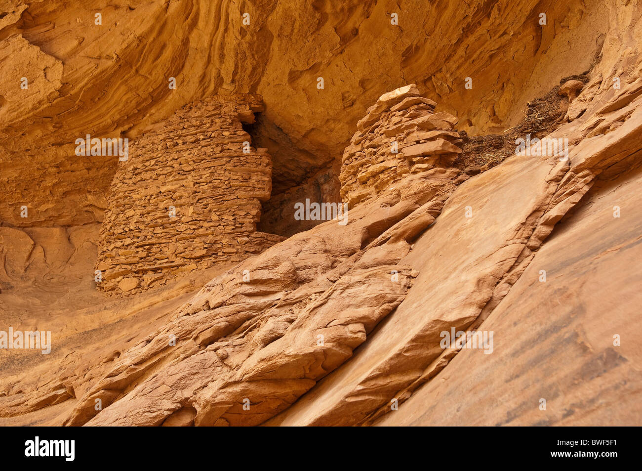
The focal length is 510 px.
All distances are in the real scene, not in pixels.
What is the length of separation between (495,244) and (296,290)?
1.68 meters

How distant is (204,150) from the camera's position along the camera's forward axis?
8.80 m

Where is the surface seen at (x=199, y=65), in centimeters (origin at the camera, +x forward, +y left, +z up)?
(899, 216, 302)

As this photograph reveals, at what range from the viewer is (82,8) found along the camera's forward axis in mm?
8734

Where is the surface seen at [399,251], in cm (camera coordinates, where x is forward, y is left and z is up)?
(424, -66, -13)

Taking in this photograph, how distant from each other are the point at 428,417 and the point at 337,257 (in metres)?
2.18

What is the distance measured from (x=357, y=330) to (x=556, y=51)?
6.02 metres

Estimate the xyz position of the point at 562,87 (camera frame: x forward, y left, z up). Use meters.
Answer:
(5.64, -2.69, 1.65)

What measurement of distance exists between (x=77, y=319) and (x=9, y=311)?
73.4 inches

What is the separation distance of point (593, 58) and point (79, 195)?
31.5 ft

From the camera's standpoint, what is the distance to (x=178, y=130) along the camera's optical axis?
9195 mm

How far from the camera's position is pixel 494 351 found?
2670 millimetres

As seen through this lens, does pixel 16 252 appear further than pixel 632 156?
Yes

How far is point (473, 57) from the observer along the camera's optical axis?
8516mm

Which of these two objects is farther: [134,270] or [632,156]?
[134,270]

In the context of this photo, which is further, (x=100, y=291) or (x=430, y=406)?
(x=100, y=291)

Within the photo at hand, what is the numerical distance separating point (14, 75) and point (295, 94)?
4.86 meters

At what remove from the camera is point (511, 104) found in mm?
7938

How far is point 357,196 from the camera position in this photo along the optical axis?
5609 mm

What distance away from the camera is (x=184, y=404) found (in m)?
3.78

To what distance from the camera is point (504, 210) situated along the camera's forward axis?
3.61 metres
